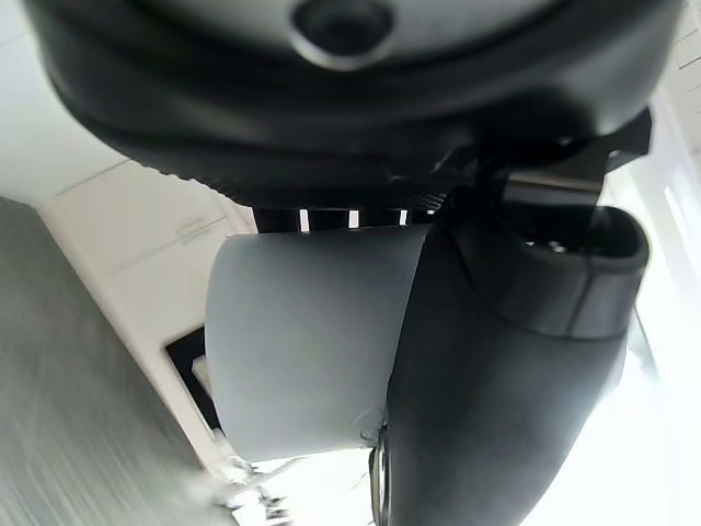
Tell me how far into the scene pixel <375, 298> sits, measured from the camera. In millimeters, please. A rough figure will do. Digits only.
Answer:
89
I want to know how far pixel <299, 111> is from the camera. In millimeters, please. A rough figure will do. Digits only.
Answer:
48
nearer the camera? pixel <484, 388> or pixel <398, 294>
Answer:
pixel <484, 388>
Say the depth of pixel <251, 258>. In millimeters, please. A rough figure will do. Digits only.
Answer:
97
